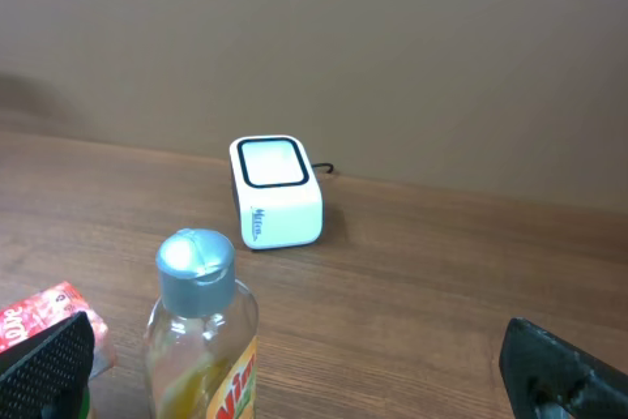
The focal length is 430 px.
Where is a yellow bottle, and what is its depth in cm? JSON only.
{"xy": [201, 368], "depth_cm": 17.7}
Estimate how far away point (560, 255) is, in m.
0.473
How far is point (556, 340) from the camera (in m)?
0.079
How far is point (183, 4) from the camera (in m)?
0.595
